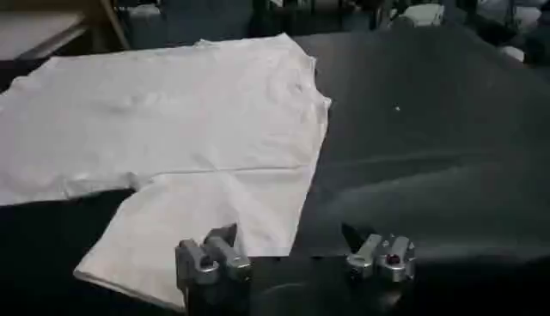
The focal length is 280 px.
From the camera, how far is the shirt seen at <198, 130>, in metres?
0.404
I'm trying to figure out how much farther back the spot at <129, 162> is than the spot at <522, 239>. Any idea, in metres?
0.102
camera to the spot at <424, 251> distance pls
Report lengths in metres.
0.241
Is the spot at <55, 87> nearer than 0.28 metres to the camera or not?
No
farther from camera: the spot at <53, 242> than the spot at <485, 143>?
No
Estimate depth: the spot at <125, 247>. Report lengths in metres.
0.254
